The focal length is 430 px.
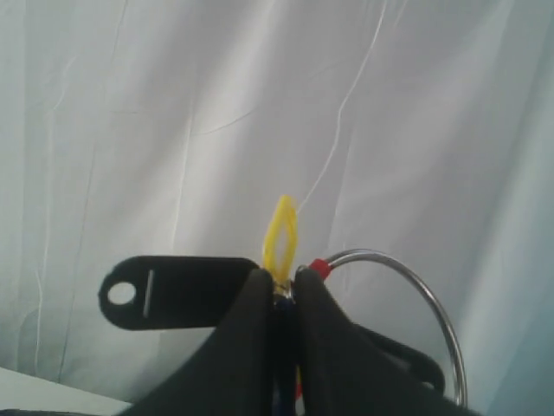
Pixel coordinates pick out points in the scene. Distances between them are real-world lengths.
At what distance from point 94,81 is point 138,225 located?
24.1cm

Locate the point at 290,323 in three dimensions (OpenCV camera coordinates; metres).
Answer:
(0.003, 0.031, 0.098)

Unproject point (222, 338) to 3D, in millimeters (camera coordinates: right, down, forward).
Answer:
(-11, 29, 83)

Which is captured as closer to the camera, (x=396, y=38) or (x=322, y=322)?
(x=322, y=322)

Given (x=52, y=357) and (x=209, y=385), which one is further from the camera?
(x=52, y=357)

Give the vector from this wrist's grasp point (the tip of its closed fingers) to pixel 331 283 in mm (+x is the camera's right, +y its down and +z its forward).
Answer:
(89, 120, 572)

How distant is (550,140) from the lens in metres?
0.604

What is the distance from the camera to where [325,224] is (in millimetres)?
675

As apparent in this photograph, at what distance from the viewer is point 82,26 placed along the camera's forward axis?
25.69 inches

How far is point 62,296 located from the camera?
76.8cm

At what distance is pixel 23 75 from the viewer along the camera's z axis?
68.0 centimetres

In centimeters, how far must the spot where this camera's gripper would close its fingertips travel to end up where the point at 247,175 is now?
55.6

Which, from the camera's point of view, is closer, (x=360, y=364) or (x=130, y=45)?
(x=360, y=364)

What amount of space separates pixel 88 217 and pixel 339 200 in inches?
16.71

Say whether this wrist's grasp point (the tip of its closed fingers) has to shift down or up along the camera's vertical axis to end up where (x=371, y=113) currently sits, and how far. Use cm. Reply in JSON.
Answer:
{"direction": "up", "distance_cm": 14.8}

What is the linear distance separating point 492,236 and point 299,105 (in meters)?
0.362

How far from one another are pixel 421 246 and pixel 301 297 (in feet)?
2.032

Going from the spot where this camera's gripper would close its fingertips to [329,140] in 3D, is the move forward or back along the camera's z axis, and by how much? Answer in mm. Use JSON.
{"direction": "forward", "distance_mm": 533}

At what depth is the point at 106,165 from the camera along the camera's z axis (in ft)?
2.306

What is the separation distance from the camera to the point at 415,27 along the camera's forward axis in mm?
620

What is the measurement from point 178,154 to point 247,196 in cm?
12.8

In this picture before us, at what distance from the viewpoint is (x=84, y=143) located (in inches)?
27.40

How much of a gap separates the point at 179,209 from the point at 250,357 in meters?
0.640

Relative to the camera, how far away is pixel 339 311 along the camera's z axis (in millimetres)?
94

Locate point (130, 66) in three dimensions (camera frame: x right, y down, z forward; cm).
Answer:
(-22.3, -18.8, 65.8)
